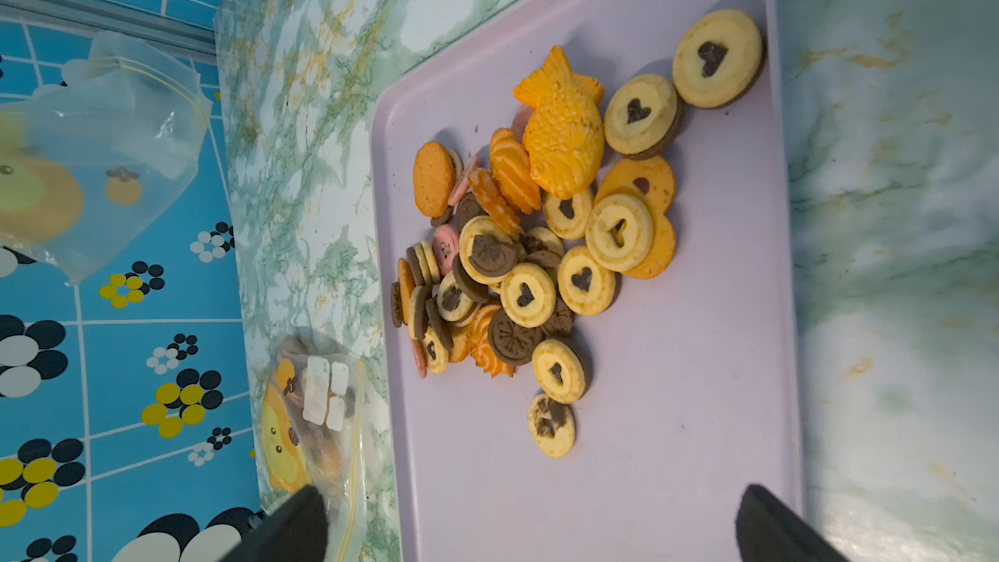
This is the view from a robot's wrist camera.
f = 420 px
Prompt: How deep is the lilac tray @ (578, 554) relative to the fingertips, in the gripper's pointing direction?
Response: 70 mm

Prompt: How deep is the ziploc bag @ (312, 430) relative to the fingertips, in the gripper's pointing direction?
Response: 227 mm

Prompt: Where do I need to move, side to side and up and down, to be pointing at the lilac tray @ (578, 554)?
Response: Right 29 mm; down 129 mm

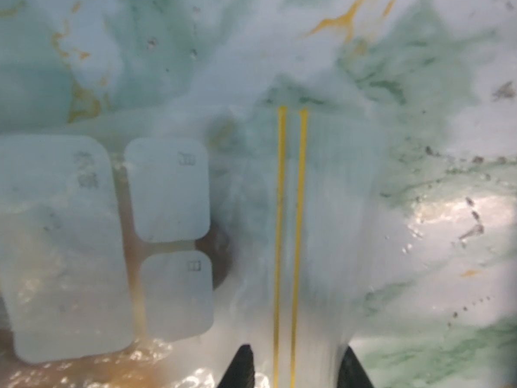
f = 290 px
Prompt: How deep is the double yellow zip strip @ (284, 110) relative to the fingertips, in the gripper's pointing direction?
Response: 13 mm

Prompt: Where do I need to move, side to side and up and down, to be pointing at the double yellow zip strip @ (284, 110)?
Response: Left 1 mm; up 73 mm

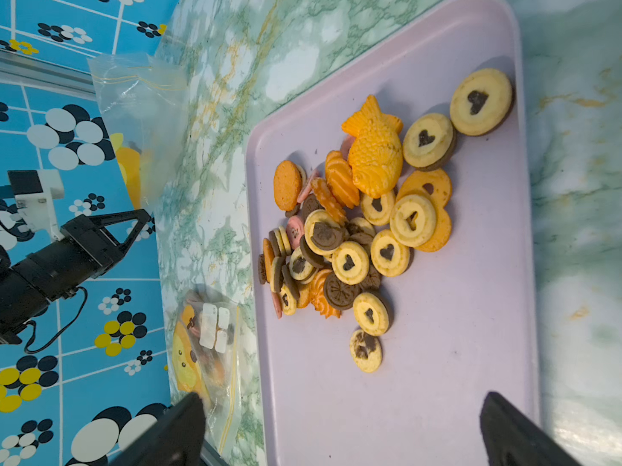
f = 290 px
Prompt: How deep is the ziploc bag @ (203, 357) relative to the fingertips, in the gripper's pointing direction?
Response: 229 mm

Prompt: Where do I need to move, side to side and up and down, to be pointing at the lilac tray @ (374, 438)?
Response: Right 30 mm; down 135 mm

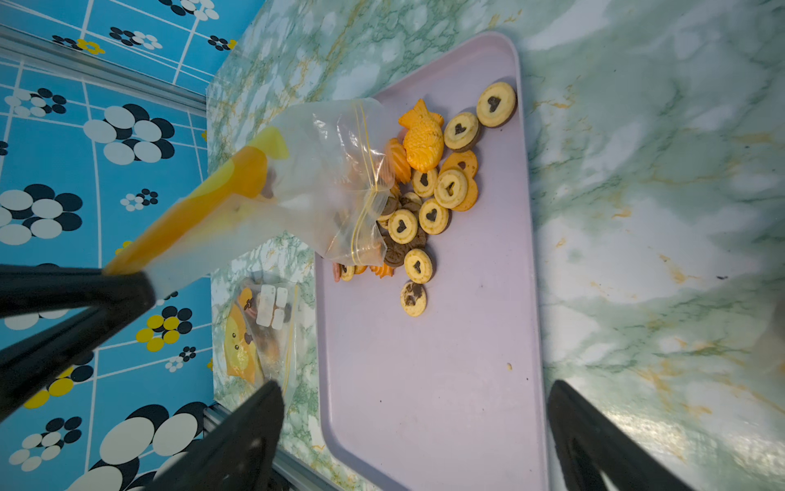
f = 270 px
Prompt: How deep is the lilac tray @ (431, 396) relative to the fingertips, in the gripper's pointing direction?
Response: 100 mm

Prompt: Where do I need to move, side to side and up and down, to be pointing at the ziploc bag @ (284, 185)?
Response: Left 88 mm; up 35 mm

